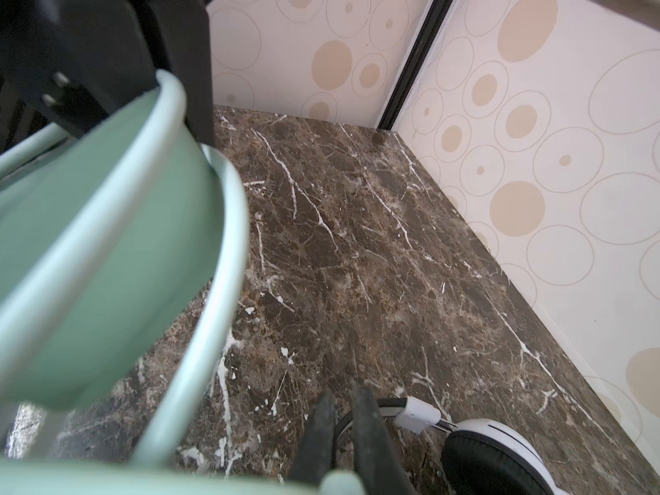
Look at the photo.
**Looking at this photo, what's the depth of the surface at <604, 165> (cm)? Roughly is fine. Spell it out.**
forty-two centimetres

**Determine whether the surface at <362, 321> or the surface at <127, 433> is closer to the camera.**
the surface at <127, 433>

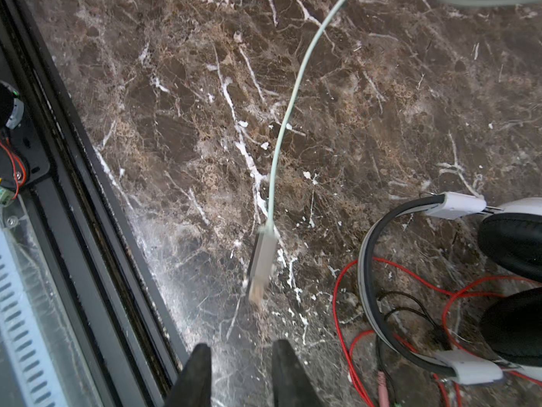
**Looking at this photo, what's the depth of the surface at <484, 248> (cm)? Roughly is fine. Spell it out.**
thirty-three centimetres

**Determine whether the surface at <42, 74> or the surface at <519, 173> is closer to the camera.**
the surface at <42, 74>

